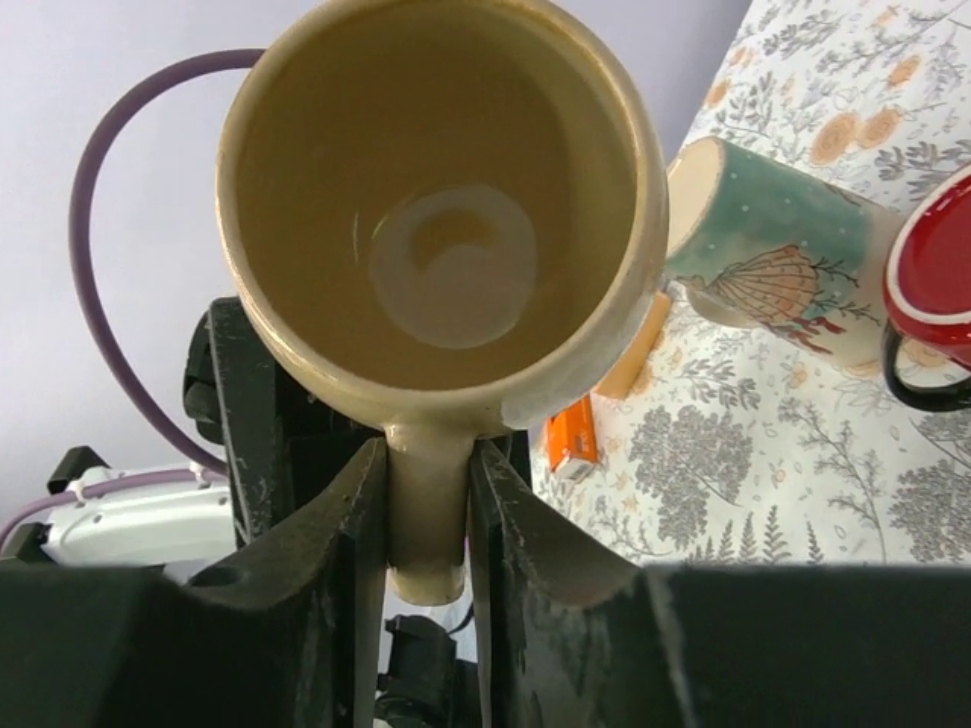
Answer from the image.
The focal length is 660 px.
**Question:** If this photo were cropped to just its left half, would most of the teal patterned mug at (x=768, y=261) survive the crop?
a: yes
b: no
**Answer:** b: no

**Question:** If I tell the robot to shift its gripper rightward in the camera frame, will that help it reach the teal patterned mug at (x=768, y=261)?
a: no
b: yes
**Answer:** b: yes

